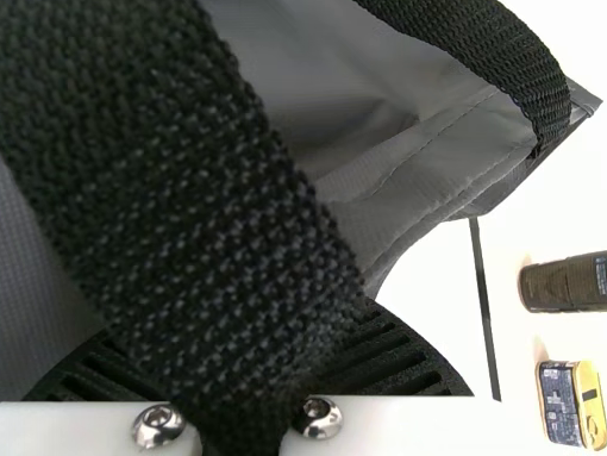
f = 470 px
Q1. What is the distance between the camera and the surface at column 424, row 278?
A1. 45.9 cm

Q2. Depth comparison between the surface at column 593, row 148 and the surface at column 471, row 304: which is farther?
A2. the surface at column 593, row 148

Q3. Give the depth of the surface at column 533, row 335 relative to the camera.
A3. 55.8 cm

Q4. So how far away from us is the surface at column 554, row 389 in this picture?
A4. 51.5 cm

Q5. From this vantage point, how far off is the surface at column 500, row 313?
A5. 52.5 cm

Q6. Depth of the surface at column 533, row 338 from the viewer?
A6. 55.6 cm

